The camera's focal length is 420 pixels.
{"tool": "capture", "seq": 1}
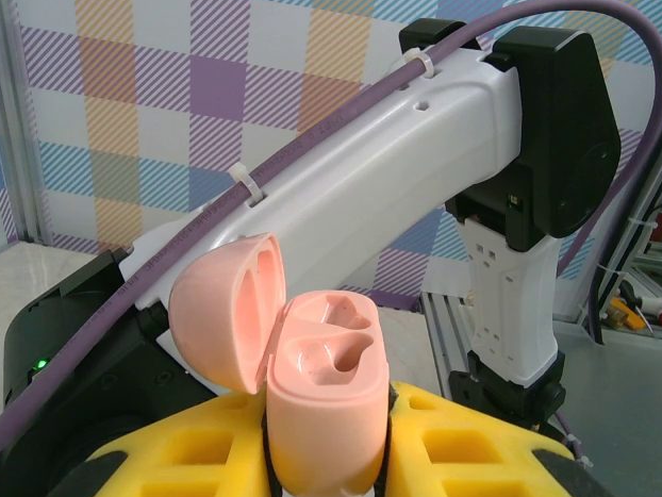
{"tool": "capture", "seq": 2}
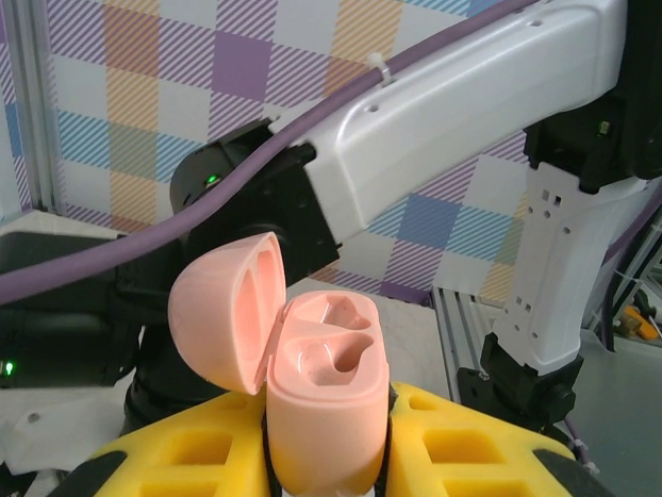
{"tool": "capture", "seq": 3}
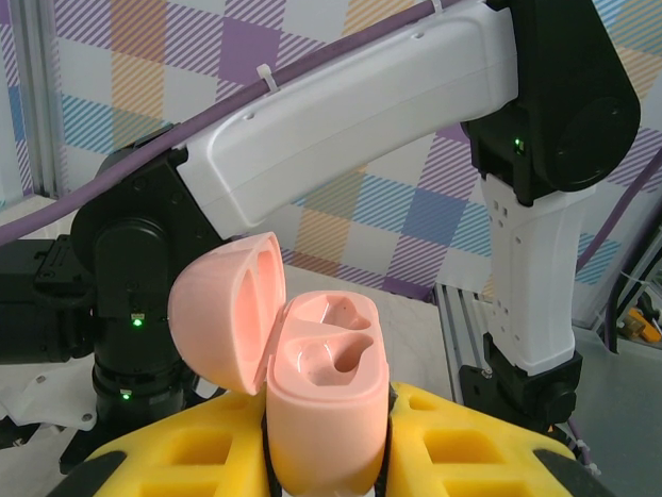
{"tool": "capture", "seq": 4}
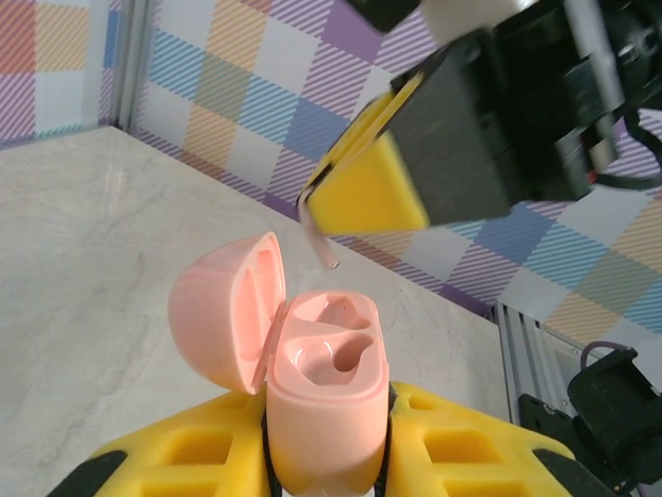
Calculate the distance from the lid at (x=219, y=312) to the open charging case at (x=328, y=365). approx. 2.6 cm
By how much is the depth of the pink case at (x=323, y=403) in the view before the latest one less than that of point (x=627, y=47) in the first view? 54.0 cm
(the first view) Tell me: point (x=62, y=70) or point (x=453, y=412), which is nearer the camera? point (x=453, y=412)
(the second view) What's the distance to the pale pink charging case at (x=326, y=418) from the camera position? approx. 6.0 cm
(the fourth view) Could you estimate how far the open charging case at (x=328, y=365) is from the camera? approx. 7.8 cm
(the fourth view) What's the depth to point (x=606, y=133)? approx. 14.0 cm
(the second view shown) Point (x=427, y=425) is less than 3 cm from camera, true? no
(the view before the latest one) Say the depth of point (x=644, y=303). approx. 84.3 cm
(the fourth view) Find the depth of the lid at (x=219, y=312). approx. 6.2 cm
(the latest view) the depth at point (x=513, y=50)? approx. 14.4 cm
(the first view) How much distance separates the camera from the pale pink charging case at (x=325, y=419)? approx. 6.0 cm
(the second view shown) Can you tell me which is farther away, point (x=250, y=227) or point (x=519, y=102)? point (x=519, y=102)
